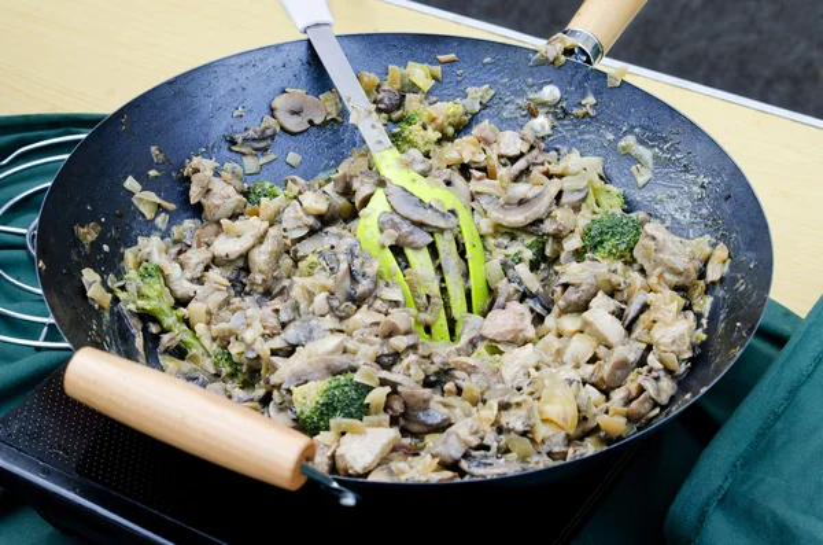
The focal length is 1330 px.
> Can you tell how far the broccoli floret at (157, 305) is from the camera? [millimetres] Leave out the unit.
675
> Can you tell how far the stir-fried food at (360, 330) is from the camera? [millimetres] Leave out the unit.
659
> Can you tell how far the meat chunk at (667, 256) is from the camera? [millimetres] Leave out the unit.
672
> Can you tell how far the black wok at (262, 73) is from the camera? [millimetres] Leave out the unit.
746
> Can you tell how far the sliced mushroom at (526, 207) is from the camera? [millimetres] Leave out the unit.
716
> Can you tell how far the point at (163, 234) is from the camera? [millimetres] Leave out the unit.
720
